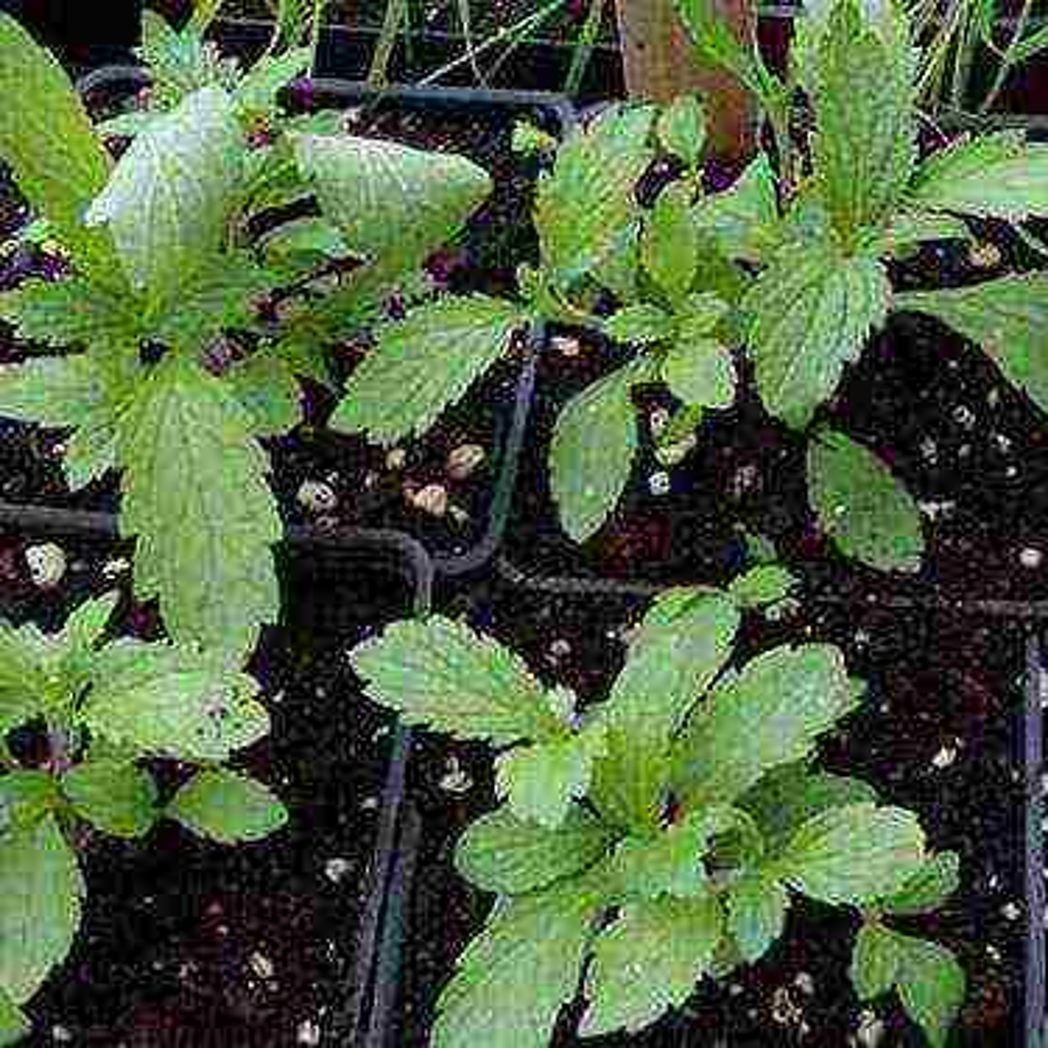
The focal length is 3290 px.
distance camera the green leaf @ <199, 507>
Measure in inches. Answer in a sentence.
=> The distance from the camera to the green leaf @ <199, 507> comes out to 18.9 in.
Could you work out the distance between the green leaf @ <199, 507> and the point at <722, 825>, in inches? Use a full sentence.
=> The vector from the green leaf @ <199, 507> to the point at <722, 825> has a length of 3.7 in.
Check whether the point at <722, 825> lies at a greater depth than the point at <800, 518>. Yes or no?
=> No
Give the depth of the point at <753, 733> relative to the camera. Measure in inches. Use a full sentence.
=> The z-distance from the camera to the point at <753, 733> is 18.4 in.
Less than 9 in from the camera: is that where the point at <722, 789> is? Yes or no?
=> No
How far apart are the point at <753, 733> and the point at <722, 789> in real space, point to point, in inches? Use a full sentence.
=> The Euclidean distance from the point at <753, 733> to the point at <722, 789> measures 0.4 in.
